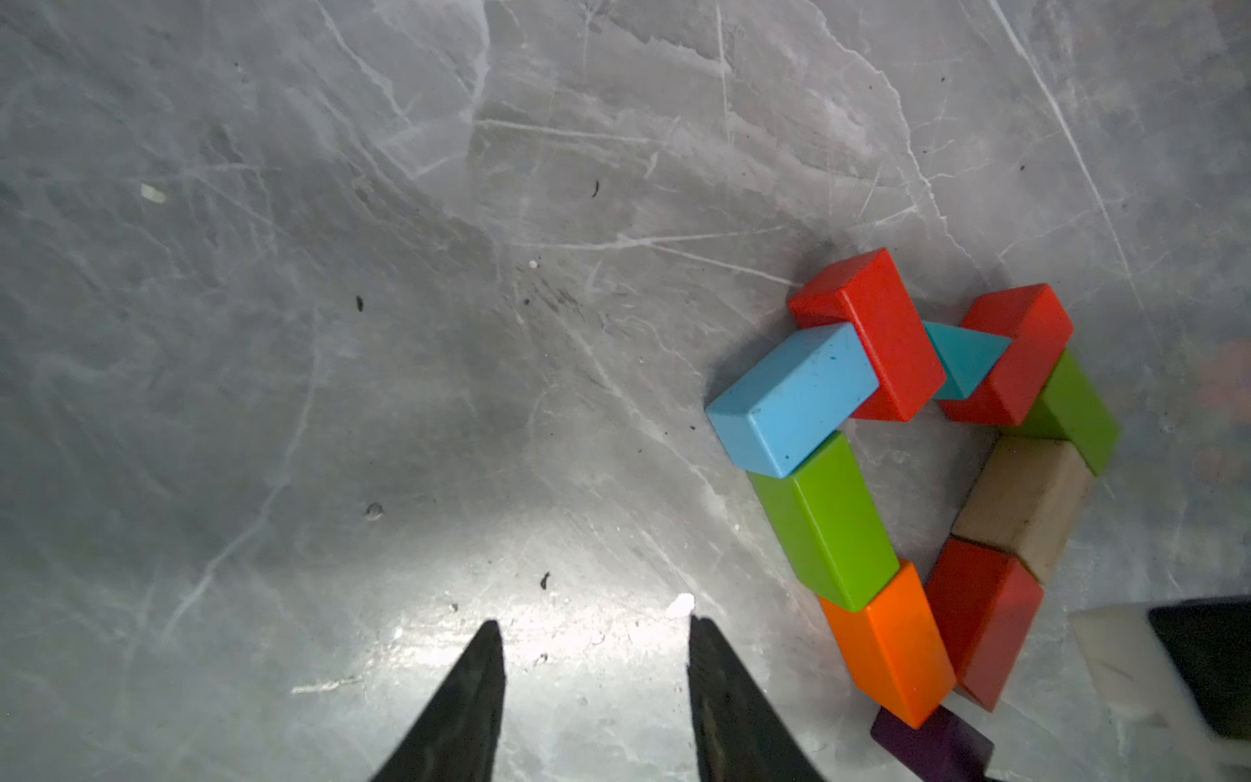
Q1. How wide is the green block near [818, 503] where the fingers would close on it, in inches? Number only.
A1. 1.5

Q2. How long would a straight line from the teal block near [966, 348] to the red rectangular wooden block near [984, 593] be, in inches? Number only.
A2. 4.2

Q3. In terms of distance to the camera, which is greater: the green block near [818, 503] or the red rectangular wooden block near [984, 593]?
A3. red rectangular wooden block

